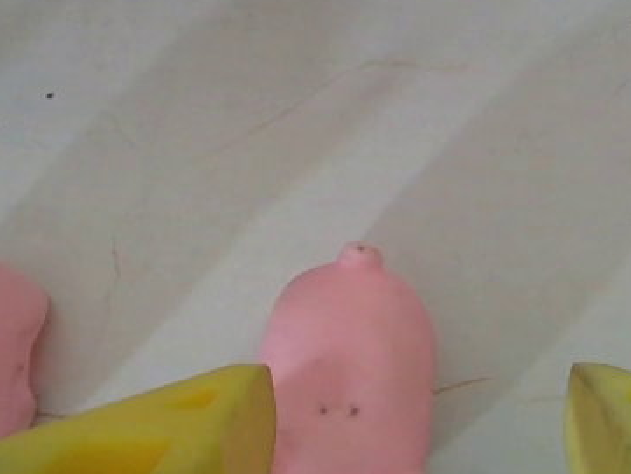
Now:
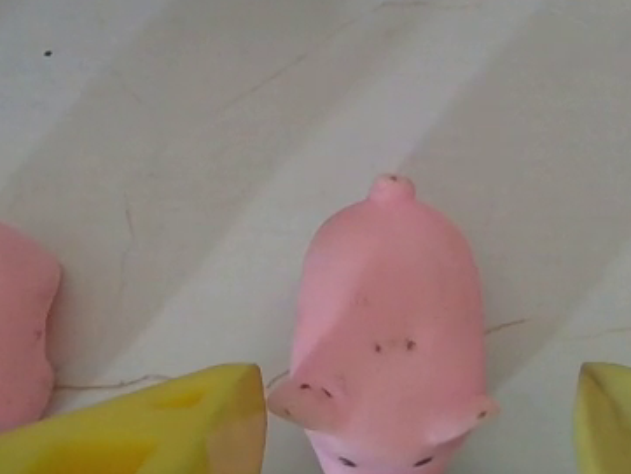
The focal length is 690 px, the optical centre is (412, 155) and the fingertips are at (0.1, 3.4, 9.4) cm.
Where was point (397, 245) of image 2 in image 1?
[354, 313]
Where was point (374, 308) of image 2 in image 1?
[325, 372]
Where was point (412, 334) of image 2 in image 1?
[357, 400]
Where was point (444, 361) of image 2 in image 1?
[385, 429]
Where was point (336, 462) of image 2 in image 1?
out of view
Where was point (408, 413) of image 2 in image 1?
out of view
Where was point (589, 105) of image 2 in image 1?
[562, 171]
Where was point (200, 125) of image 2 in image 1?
[187, 171]
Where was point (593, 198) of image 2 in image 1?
[558, 263]
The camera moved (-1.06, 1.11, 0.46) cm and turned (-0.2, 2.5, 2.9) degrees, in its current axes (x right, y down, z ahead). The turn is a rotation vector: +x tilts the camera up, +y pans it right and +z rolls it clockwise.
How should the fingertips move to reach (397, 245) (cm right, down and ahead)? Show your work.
In image 1: (354, 313)
Lens distortion: small
Corrected for the turn = (354, 313) rotated by (0.2, -2.5, -2.9) degrees = (332, 315)
Disparity in y = 315 - 245 = 70 px
Pixels from centre = 315 - 155 = 160 px
Depth = (focal length × move down - pixels from centre × move ahead) / disparity = (690 × 1.11 - 160 × 0.46) / 70 = (765.9 - 73.6) / 70 = 692.3 / 70 = 9.9 cm
Right of the camera = (x - centre x) × depth / focal length = (397 - 412) × 9.9 / 690 = -0.2 cm
Down from the camera = (y - centre y) × depth / focal length = (245 - 155) × 9.9 / 690 = 1.3 cm
From the fingertips = (right, down, depth) - fingertips = (-0.2, 1.3, 9.9) - (0.1, 3.4, 9.4) = (-0.3, -2.1, 0.5) cm
If I closed now, would that point be between the fingertips? maybe
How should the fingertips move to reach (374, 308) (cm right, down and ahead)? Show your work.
In image 1: (325, 372)
Lens distortion: small
Corrected for the turn = (325, 372) rotated by (0.2, -2.5, -2.9) degrees = (305, 376)
Disparity in x = 305 - 374 = -69 px
Pixels from centre = 305 - 412 = -107 px
Depth = (focal length × move right - pixels from centre × move ahead) / disparity = (690 × (-1.06) - (-107) × 0.46) / (-69) = (-731.4 - (-49.22)) / (-69) = -682.18 / (-69) = 9.9 cm
Right of the camera = (x - centre x) × depth / focal length = (374 - 412) × 9.9 / 690 = -0.5 cm
Down from the camera = (y - centre y) × depth / focal length = (308 - 155) × 9.9 / 690 = 2.2 cm
From the fingertips = (right, down, depth) - fingertips = (-0.5, 2.2, 9.9) - (0.1, 3.4, 9.4) = (-0.6, -1.2, 0.5) cm
If I closed now, would that point be between the fingertips? maybe
